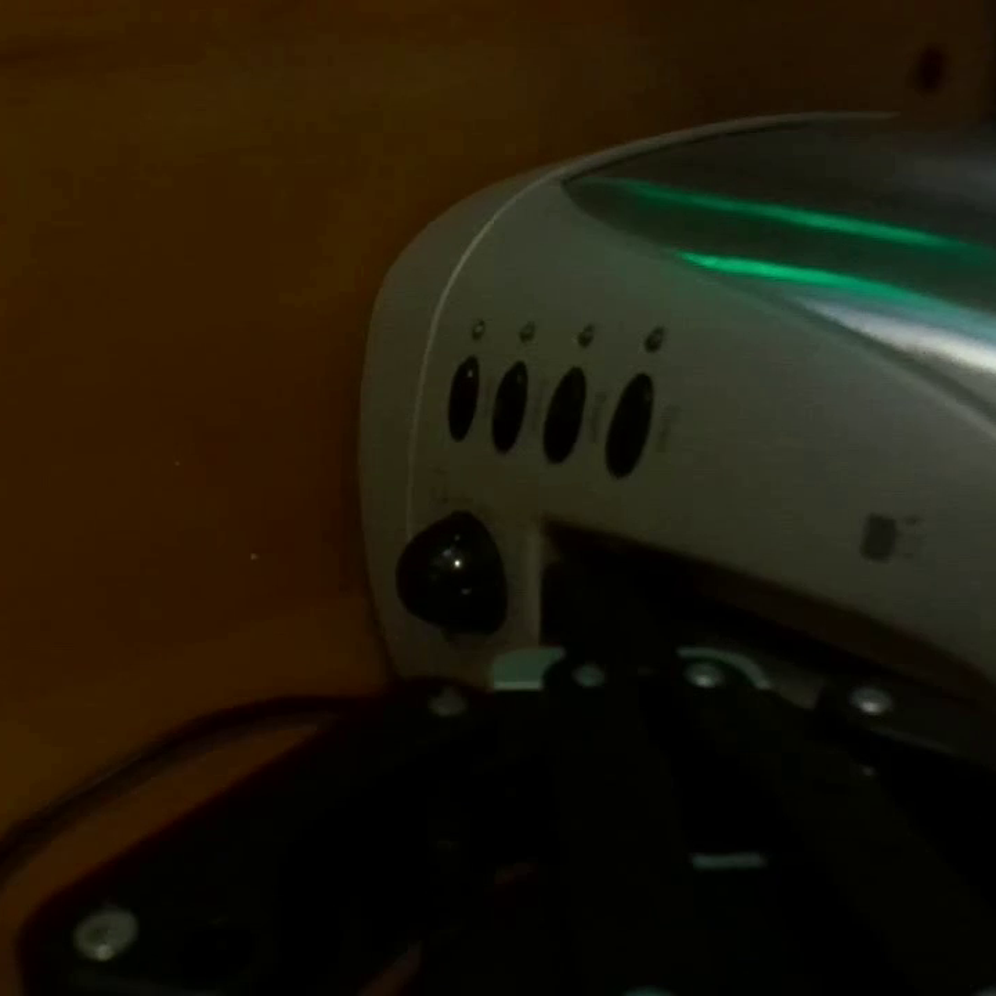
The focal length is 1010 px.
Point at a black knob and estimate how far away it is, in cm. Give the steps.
Pixel: (455, 576)
Edges: (451, 513), (451, 632)
Span in pixels = 632 - 513 = 119 px
Real span ~ 2.4 cm
Distance = focal length * real span / span in pixels = 1010 * 2.4 / 119 = 20.4 cm
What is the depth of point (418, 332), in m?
0.224
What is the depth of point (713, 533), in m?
0.157
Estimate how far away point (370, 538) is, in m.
0.249
